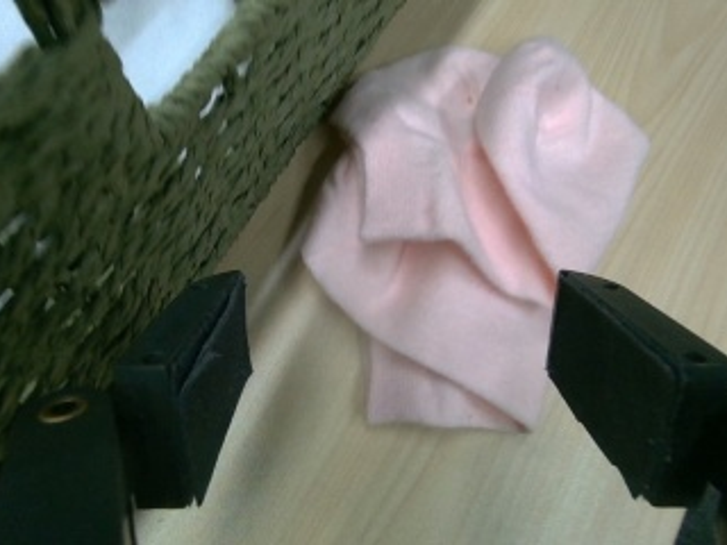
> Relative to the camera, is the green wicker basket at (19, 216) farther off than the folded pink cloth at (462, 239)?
no
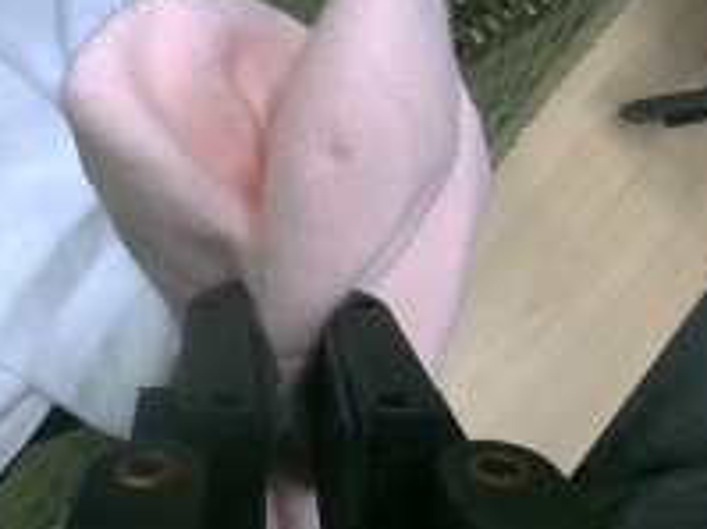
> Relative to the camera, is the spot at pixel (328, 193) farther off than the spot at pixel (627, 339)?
no
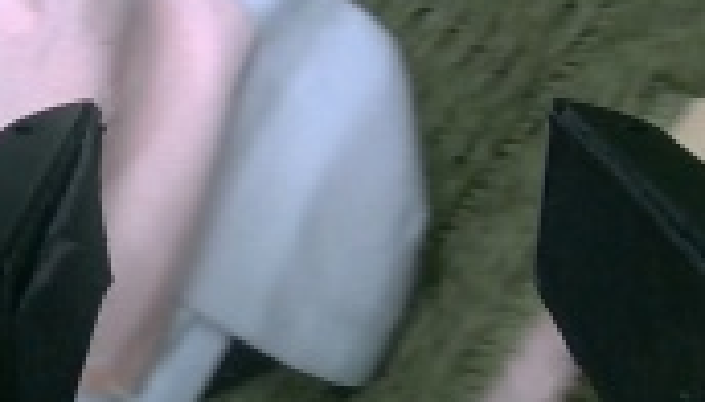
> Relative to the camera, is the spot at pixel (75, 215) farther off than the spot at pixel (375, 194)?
no
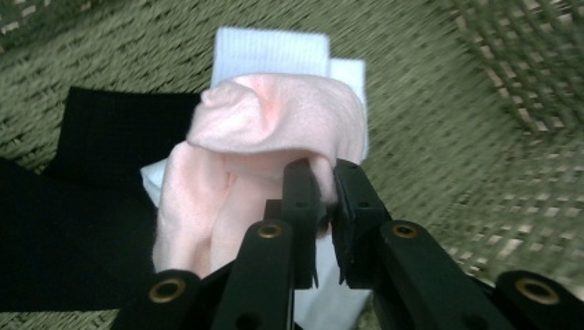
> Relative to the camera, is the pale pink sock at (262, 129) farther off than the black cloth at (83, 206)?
no
